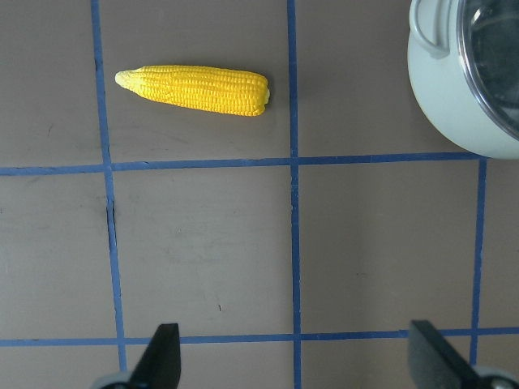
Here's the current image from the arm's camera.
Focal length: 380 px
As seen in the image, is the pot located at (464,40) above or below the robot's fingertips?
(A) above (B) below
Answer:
(A) above
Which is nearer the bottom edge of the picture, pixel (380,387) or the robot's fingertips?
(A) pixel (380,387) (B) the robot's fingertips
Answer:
(A) pixel (380,387)
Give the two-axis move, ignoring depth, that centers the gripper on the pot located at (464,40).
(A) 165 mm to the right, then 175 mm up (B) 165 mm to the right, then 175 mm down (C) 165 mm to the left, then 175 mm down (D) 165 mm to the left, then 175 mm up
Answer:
(A) 165 mm to the right, then 175 mm up
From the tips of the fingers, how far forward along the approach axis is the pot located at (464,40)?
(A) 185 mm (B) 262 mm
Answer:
(A) 185 mm
